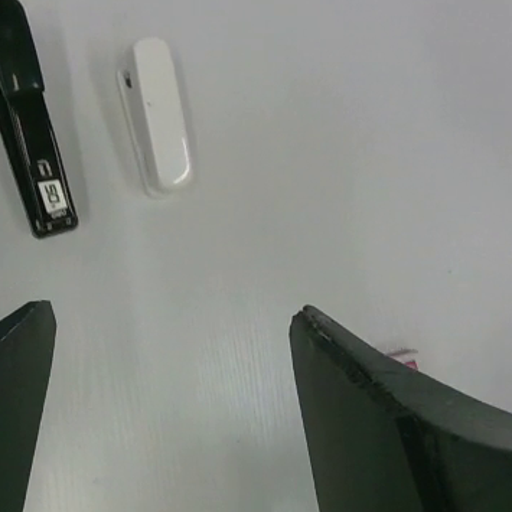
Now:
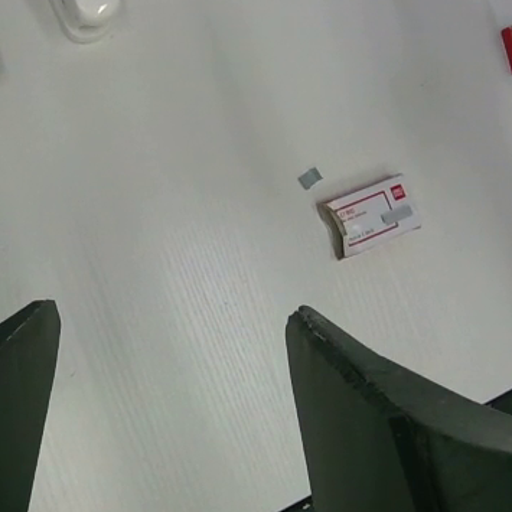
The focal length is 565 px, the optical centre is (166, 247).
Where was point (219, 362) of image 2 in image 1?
[224, 494]
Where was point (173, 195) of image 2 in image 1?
[209, 338]
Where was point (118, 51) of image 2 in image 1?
[185, 209]
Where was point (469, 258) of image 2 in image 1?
hidden
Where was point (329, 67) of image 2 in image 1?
[365, 245]
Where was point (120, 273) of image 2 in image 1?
[152, 399]
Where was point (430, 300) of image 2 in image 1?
hidden
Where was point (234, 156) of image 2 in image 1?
[268, 312]
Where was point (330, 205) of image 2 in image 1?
hidden
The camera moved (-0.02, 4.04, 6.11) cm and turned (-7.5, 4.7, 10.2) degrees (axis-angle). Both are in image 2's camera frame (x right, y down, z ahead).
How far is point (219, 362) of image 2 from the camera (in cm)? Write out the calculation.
In image 1: (224, 494)
Lens distortion: small
Without the rotation = (224, 494) rotated by (7.5, -4.7, -10.2) degrees = (210, 400)
Shift in y = 400 - 362 = 38 px
Pixels from centre = 400 - 247 = 153 px
Depth = (focal length * move down - pixels from centre * move ahead) / shift = (565 * 4.04 - 153 * 6.11) / 38 = (2282.6 - 934.83) / 38 = 1347.77 / 38 = 35.5 cm
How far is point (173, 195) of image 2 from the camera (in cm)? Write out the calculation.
In image 1: (209, 338)
Lens distortion: small
Without the rotation = (209, 338) rotated by (7.5, -4.7, -10.2) degrees = (171, 259)
Shift in y = 259 - 195 = 64 px
Pixels from centre = 259 - 247 = 12 px
Depth = (focal length * move down - pixels from centre * move ahead) / shift = (565 * 4.04 - 12 * 6.11) / 64 = (2282.6 - 73.32) / 64 = 2209.28 / 64 = 34.5 cm
